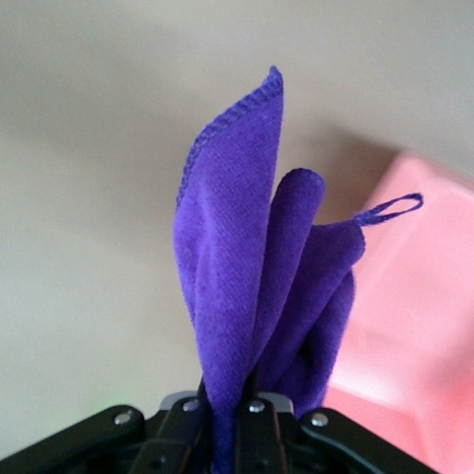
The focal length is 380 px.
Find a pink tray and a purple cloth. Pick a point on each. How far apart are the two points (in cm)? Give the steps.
Pink tray: pixel (453, 367), depth ≈ 45.6 cm
Purple cloth: pixel (274, 256), depth ≈ 14.3 cm
Difference in the image plane ≈ 27.2 cm
Depth difference = 45.6 − 14.3 = 31.3 cm
Total distance = √(difference in the image plane² + depth difference²) = √(27.2² + 31.3²) = 41.5 cm
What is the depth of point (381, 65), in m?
0.305
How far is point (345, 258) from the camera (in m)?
0.169
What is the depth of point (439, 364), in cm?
45.5
